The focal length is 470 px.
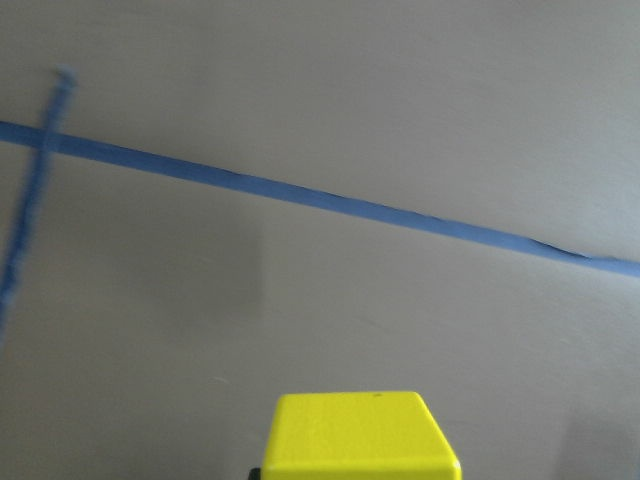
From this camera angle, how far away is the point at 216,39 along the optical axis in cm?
25.8

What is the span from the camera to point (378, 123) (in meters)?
0.278

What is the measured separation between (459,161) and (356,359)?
0.136 meters

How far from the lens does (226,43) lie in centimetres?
26.0

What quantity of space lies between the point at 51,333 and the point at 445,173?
0.238 m

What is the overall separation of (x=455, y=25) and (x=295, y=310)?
0.200 m

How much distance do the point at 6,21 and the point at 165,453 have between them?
24.0cm

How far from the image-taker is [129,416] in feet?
0.809

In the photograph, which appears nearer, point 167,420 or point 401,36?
point 167,420

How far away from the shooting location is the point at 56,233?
9.50 inches

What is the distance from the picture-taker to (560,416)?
0.294 meters

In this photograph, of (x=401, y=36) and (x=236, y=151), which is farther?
(x=401, y=36)

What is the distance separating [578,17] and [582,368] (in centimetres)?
22.6

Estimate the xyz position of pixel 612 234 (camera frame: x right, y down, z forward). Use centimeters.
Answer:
(19.0, -0.5, 30.2)

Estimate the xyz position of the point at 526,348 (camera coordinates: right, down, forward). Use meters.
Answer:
(0.129, 0.066, 0.292)

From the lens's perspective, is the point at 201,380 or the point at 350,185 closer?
the point at 201,380

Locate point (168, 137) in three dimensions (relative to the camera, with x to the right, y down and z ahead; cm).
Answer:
(-8.2, -5.7, 25.2)

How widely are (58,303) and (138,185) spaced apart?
0.074 metres

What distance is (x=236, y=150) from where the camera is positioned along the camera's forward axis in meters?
0.261

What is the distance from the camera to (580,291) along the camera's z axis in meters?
0.298

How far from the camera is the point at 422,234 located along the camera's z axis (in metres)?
0.281
